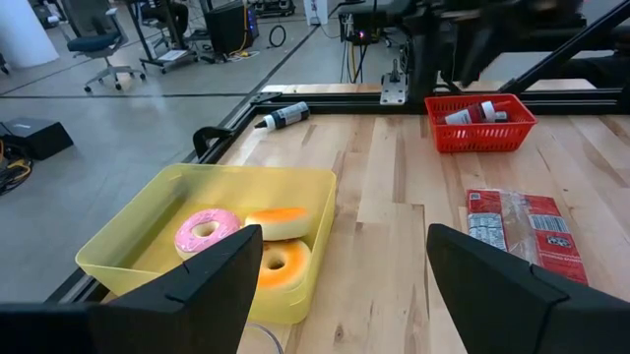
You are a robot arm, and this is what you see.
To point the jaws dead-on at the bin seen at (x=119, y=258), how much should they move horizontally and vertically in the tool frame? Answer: 25.0 cm to the left / 16.3 cm down
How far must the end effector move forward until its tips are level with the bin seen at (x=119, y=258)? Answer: 22.8 cm
